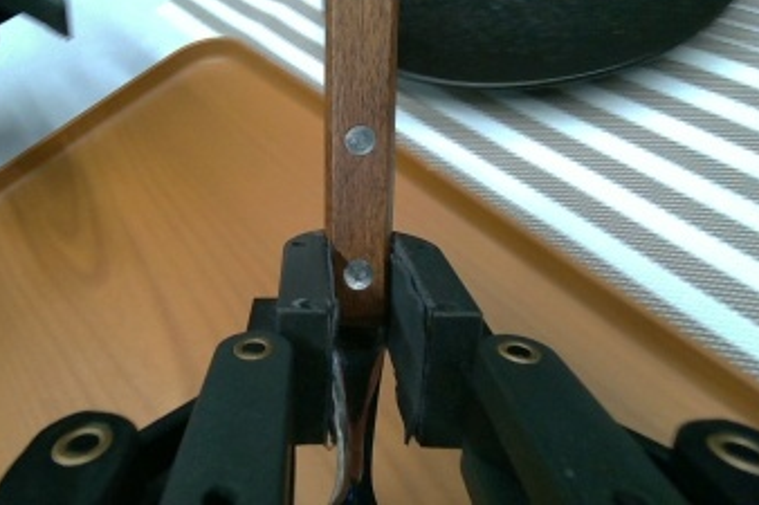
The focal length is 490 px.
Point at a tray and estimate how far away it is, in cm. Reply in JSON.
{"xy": [50, 306], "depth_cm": 23.2}
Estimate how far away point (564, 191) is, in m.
0.203
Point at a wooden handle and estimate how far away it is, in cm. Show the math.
Pixel: (358, 162)
Edges: (328, 145), (394, 145)
Size in the image = 394 - 328 = 66 px
True size ≈ 1.2 cm
Distance = focal length · true size / size in the image = 490 · 1.2 / 66 = 8.9 cm
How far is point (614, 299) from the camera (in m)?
0.164
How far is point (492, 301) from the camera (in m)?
0.181
